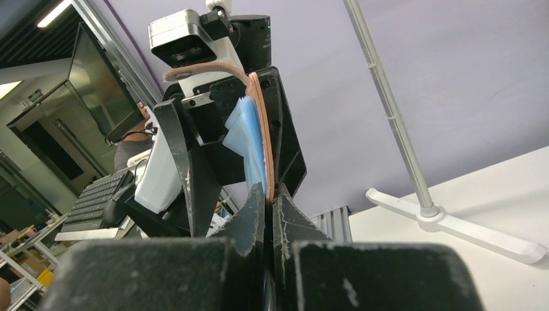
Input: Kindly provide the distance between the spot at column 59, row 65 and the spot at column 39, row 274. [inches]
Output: 112.8 inches
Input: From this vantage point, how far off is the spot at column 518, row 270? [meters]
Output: 0.430 meters
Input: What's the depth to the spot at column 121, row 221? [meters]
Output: 0.543 meters
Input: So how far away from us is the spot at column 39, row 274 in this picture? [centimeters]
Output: 347.4 centimeters
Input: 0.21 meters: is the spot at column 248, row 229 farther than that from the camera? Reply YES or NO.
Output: NO
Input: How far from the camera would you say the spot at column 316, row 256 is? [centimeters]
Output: 3.3 centimeters
